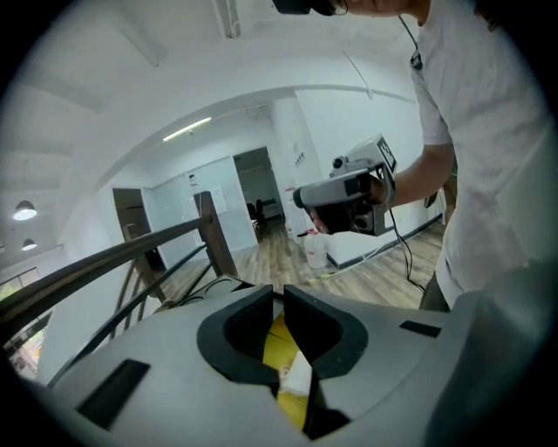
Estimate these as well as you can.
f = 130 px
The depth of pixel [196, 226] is 100.3 cm.
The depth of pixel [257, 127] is 324.5 cm.
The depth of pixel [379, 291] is 108.0 cm.
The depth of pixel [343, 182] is 13.0 cm.
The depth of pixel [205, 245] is 108.5 cm.
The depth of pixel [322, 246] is 181.1 cm.
